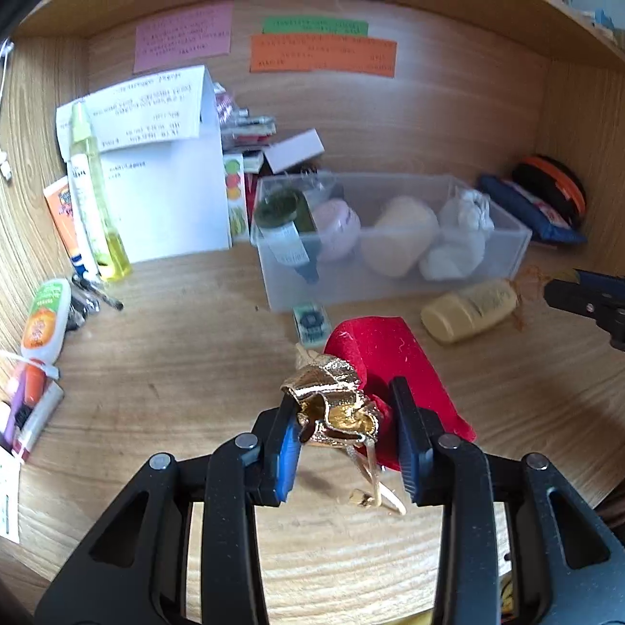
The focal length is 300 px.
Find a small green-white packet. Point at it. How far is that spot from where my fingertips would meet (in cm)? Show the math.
Where the fingertips would meet: pixel (349, 388), depth ~ 13.1 cm
Small green-white packet: pixel (310, 323), depth ~ 22.6 cm
Ahead = object depth - fingertip depth = 22.6 - 13.1 = 9.5 cm
Right of the fingertips ~ -3.0 cm
Down from the fingertips ~ -2.5 cm
Total distance = sqrt(ahead**2 + right**2 + down**2) = sqrt(9.5**2 + (-3.0)**2 + (-2.5)**2) = 10.3 cm
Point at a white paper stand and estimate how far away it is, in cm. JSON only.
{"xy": [157, 159], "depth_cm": 23.8}
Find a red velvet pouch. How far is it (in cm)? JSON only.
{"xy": [388, 356], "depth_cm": 12.7}
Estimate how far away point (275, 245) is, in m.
0.201
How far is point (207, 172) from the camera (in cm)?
26.7
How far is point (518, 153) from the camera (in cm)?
44.9
